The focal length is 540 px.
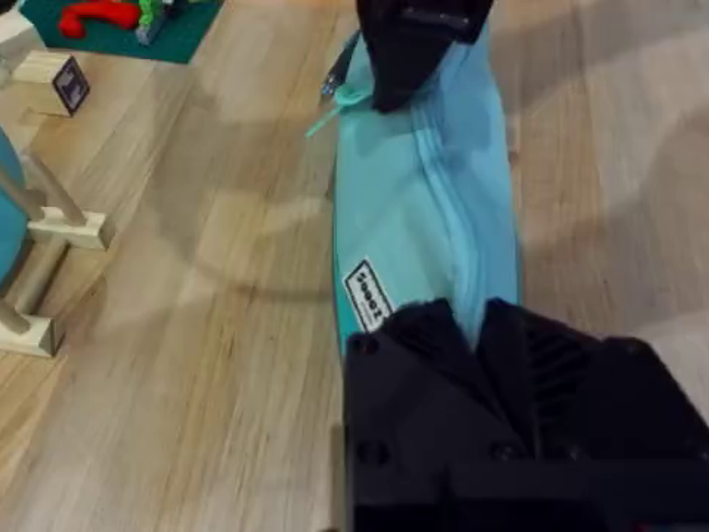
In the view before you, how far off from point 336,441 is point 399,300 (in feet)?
0.25

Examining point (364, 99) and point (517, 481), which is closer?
point (517, 481)

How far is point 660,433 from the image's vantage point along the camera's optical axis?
4.55 inches

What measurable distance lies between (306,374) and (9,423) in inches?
5.66

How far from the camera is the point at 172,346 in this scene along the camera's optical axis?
0.893 feet

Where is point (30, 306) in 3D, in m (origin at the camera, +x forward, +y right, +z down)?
(0.278, -0.171, 0.021)

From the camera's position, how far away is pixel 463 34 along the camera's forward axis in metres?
0.18

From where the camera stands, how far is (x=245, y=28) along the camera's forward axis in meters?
0.41

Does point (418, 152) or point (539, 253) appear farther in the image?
point (539, 253)

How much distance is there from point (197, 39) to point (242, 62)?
0.152ft

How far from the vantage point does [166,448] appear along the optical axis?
0.24 m

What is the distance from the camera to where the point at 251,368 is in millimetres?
266

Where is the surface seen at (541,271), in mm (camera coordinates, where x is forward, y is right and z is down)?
(296, 101, 3)

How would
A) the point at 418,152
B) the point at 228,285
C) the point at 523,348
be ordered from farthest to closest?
the point at 228,285 > the point at 418,152 > the point at 523,348

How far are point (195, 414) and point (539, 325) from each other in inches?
6.71

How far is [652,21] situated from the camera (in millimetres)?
411

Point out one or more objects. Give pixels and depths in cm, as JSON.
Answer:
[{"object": "small wooden block", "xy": [53, 82], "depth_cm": 34.1}]

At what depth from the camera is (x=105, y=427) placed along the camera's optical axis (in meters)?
0.25
